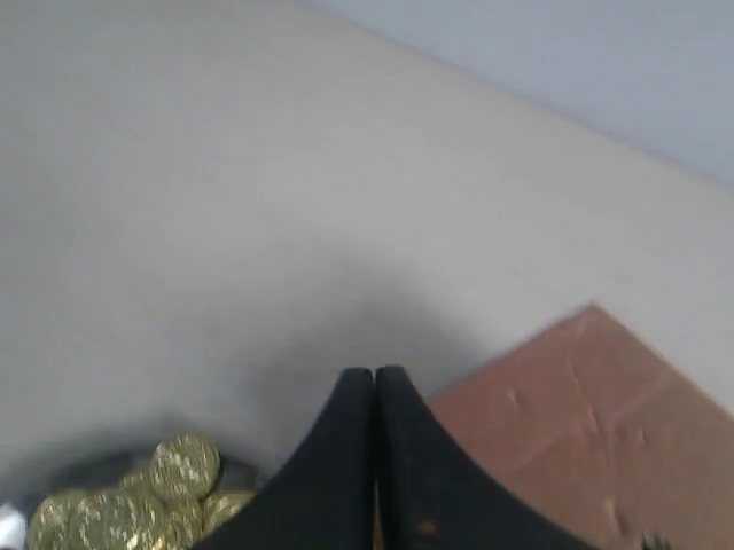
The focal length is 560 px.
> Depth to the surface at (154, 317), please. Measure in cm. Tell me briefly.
About 36.4 cm from the camera.
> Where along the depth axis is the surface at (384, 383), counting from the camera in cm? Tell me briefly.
It's 10.7 cm away.
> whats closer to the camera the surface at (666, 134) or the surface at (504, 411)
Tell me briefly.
The surface at (504, 411) is nearer.
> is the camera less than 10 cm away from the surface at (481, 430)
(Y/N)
N
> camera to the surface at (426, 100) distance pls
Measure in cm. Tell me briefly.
Around 54.3 cm.
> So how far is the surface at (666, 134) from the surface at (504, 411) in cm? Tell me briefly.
Estimated: 36.9 cm.
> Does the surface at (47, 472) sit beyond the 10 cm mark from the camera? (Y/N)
Y
